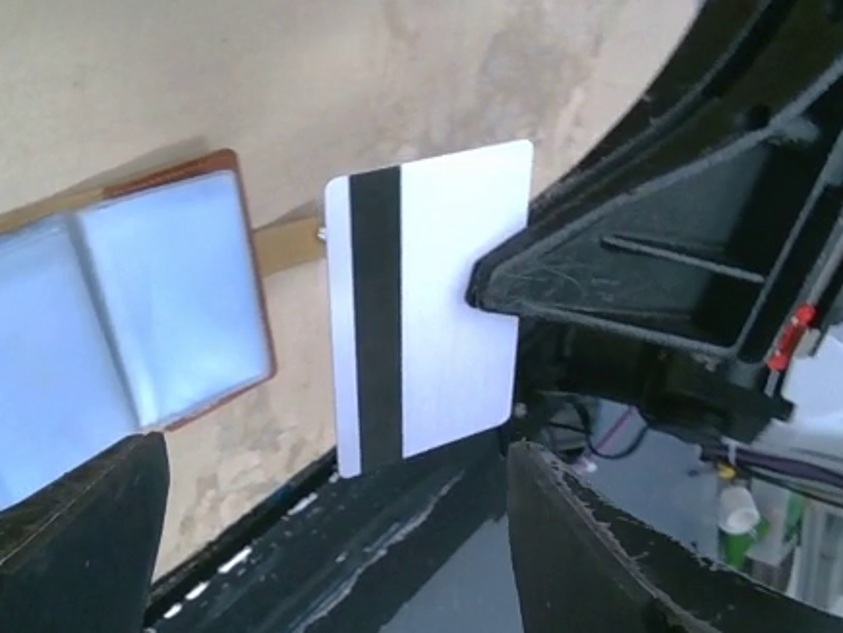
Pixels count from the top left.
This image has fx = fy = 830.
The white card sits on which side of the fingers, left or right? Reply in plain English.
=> right
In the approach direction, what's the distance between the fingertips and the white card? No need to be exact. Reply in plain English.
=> It's 0.06m.
